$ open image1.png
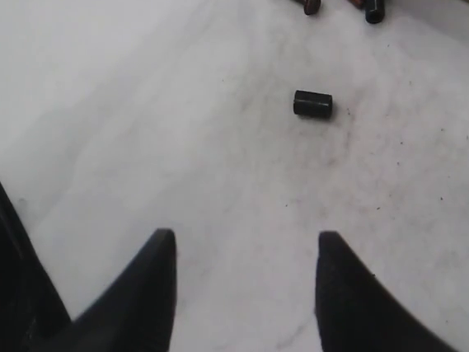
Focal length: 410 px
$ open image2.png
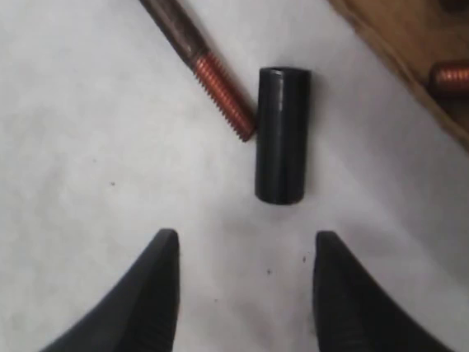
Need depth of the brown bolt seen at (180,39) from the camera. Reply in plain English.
Its depth is about 13.2 cm.
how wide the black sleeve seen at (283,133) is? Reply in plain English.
I'd say 1.6 cm.
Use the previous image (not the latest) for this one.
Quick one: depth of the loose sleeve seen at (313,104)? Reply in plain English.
Maybe 31.4 cm.
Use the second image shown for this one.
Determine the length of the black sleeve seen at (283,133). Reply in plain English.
4.2 cm, roughly.
